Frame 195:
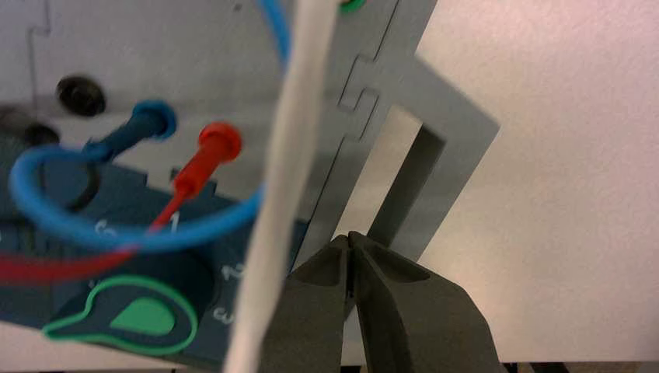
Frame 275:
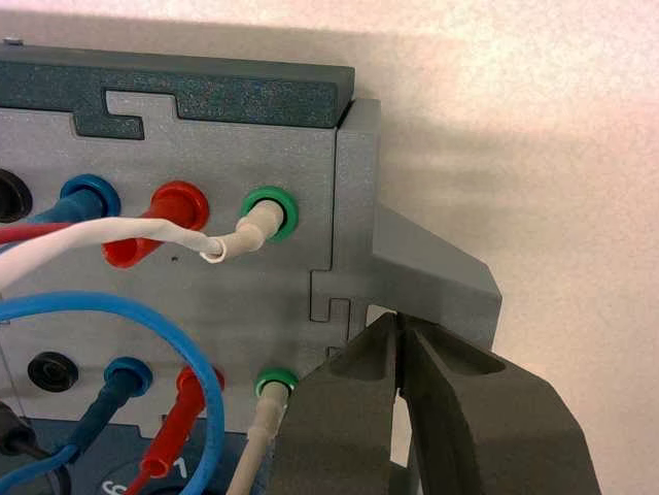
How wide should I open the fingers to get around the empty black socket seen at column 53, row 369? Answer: Roughly 17 millimetres.
